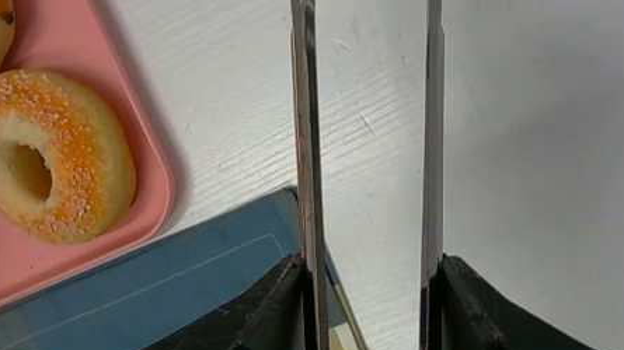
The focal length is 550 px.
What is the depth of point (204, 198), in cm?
30.5
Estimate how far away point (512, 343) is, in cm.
8.4
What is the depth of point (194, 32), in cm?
29.3
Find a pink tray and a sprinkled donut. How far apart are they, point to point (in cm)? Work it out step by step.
Pink tray: pixel (62, 37), depth: about 29.9 cm
Sprinkled donut: pixel (44, 142), depth: about 27.4 cm
Difference across the image: about 6.0 cm
Depth difference = 29.9 - 27.4 = 2.5 cm
Total distance = sqrt(difference across the image^2 + depth difference^2) = sqrt(6.0^2 + 2.5^2) = 6.5 cm
